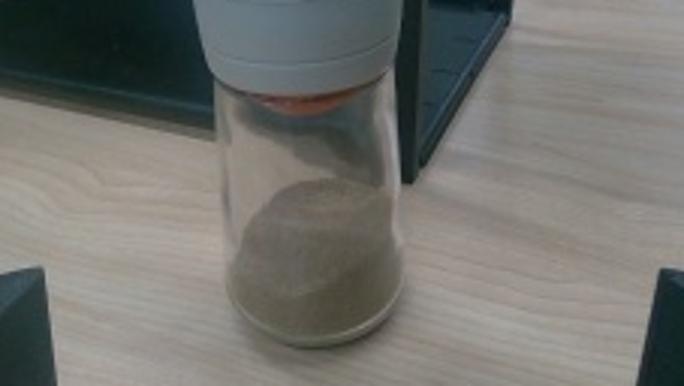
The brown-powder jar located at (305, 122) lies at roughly 17.8 centimetres from the camera.
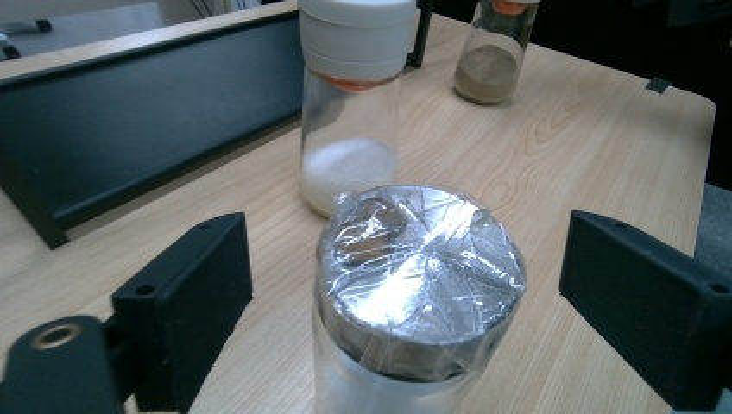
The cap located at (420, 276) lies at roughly 9.3 centimetres from the camera.
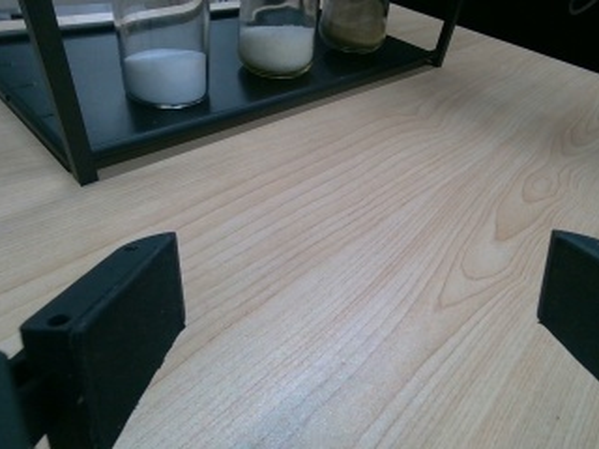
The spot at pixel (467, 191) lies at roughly 26.2 centimetres from the camera.
